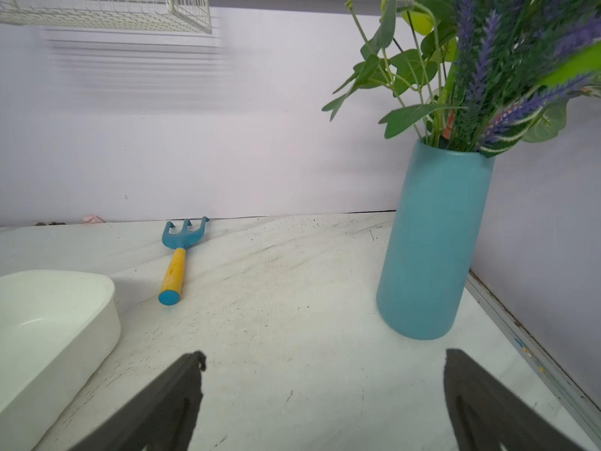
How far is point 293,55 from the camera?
1.417 feet

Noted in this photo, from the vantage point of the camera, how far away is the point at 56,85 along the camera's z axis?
442 mm

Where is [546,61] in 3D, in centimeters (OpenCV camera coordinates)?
(15.4, -9.5, 14.4)

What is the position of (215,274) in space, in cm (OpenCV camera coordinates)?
(-13.3, 7.2, 41.4)

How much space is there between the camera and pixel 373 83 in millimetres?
260

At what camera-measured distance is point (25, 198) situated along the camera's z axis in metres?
0.527

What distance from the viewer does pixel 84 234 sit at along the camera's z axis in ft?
1.699

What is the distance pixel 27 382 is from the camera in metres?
0.213

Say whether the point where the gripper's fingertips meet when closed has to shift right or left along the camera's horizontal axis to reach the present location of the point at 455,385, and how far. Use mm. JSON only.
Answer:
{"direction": "right", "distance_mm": 46}

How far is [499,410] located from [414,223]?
202mm

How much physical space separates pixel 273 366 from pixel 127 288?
0.840ft

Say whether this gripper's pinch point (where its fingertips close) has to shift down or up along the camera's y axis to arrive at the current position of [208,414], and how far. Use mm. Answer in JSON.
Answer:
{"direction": "down", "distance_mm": 117}

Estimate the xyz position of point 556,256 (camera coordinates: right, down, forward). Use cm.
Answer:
(34.3, 3.9, 31.2)

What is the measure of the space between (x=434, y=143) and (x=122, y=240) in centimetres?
54.0

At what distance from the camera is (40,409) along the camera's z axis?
228 millimetres

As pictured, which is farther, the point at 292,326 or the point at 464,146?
the point at 292,326

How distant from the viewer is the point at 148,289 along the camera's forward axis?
38.9 cm

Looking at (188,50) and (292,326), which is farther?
(188,50)

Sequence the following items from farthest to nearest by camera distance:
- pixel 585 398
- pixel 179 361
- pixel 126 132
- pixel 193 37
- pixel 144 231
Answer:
pixel 144 231 → pixel 126 132 → pixel 193 37 → pixel 585 398 → pixel 179 361

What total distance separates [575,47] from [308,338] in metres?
0.322

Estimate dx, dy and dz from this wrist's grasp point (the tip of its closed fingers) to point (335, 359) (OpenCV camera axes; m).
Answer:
(0.034, 0.093, 0.192)

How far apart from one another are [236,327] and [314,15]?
461mm

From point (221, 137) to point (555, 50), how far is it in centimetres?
46.0

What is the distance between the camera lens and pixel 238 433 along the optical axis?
9.24 inches

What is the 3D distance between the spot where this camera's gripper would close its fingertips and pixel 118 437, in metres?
0.060

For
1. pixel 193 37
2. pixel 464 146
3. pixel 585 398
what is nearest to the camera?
pixel 464 146
